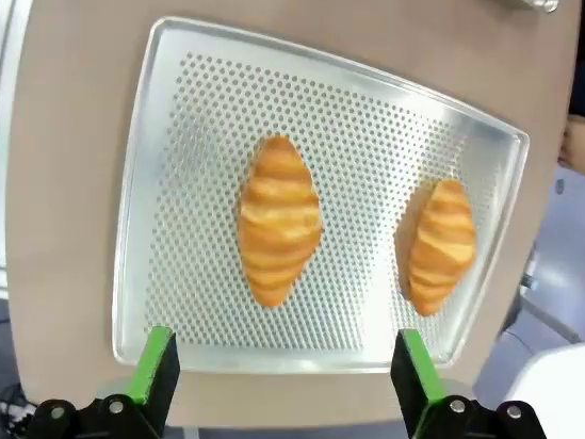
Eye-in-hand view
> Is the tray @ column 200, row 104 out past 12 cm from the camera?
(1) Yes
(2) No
(1)
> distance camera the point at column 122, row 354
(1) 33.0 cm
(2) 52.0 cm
(1)
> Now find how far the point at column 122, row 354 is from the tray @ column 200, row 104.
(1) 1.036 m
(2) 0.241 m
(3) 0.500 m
(2)
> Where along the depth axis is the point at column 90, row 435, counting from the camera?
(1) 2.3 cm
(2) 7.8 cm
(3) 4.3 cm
(2)
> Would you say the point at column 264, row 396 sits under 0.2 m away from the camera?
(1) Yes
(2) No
(2)
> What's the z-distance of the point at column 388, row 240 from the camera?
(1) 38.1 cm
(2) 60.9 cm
(1)
